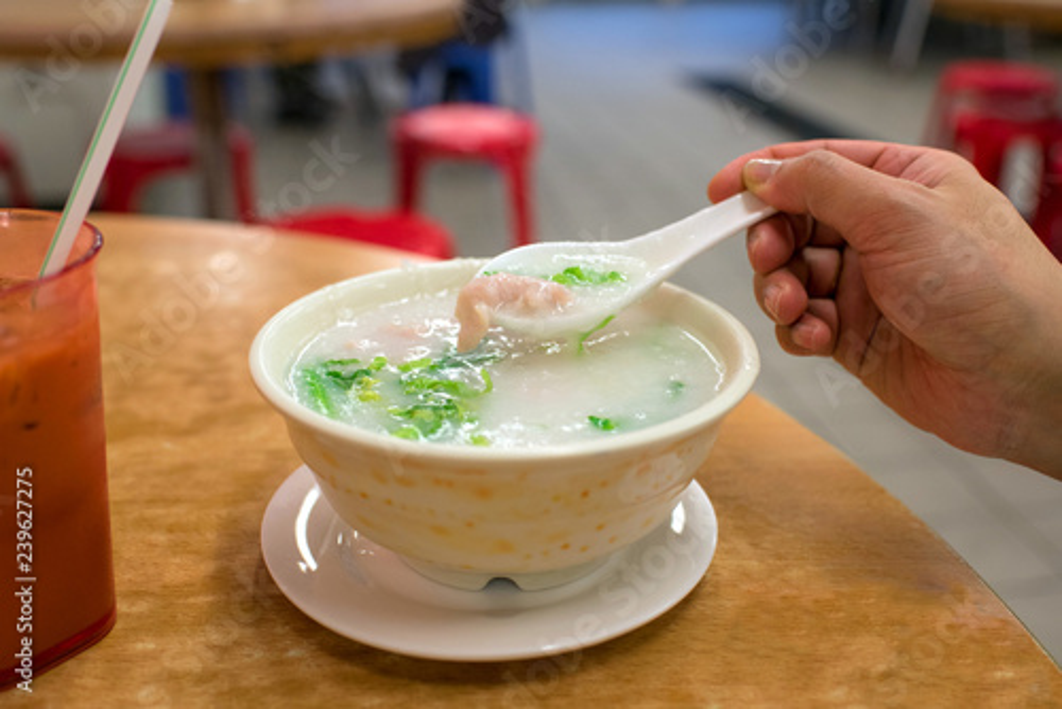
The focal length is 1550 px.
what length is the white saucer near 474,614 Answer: Approximately 0.144 m.
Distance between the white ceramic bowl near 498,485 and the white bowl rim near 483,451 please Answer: Around 0.013 m.
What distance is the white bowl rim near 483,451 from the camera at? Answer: Close to 0.479 m.
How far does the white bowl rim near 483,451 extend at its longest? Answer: Somewhere around 0.157 m.
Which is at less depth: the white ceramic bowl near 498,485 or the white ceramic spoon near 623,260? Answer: The white ceramic bowl is nearer.
